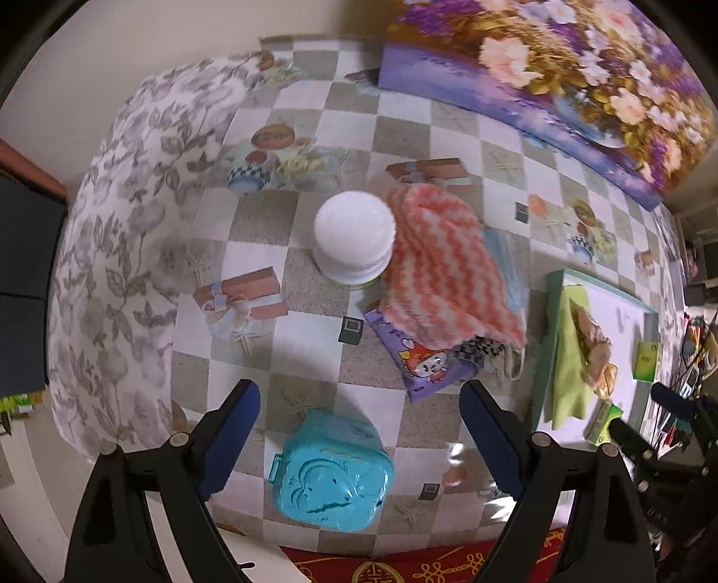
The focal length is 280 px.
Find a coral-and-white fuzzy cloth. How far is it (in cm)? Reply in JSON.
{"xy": [444, 294], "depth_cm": 21.7}
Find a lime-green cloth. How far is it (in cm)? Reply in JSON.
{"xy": [572, 393], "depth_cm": 23.8}
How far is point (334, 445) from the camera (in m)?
0.172
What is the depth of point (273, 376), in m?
0.255
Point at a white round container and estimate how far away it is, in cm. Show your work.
Position in the image: (355, 225)
Edges: (313, 232), (392, 247)
Size in the image = √((392 - 313)² + (247 - 232)²) = 80 px
Real size ≈ 4.8 cm
Depth = focal length · real size / size in the image = 280 · 4.8 / 80 = 16.8 cm
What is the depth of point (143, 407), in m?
0.242
